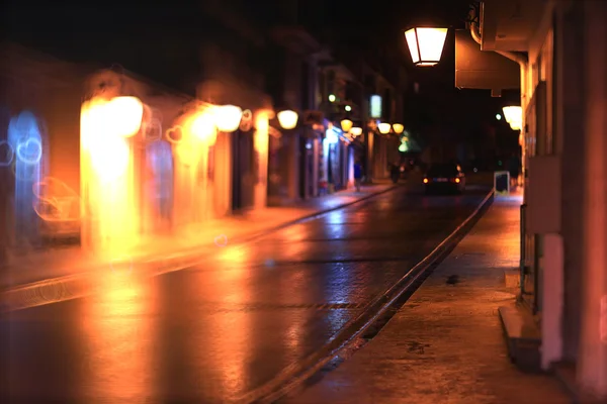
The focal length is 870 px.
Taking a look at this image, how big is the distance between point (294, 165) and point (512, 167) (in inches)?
609

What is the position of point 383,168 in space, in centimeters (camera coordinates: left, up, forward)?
(-658, 277, 7088)

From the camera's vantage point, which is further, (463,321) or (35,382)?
(463,321)

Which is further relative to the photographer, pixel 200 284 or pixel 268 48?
pixel 268 48

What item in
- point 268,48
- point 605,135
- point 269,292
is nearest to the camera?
point 605,135

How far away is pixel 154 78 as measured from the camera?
22500 mm

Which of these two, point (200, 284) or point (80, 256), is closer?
point (200, 284)

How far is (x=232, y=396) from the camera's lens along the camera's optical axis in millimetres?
7219

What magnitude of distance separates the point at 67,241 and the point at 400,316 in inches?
383

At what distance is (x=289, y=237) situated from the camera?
22359 millimetres

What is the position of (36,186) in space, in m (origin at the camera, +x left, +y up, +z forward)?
(5.26, 0.31, 17.09)

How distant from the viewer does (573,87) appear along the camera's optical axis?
7203mm

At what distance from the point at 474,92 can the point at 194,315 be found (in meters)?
18.0

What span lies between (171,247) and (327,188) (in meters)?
24.8

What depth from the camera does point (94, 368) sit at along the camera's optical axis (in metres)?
8.24

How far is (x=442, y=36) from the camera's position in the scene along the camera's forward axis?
11133 mm

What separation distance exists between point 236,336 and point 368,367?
222 centimetres

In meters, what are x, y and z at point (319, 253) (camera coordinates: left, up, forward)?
(-0.34, -1.09, 18.55)

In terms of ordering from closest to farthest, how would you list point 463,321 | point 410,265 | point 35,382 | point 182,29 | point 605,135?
point 605,135 → point 35,382 → point 463,321 → point 410,265 → point 182,29

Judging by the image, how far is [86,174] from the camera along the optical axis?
61.0 ft

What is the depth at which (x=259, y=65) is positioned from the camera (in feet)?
108

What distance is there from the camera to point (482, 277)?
14.2 meters

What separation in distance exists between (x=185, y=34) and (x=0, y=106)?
985 cm
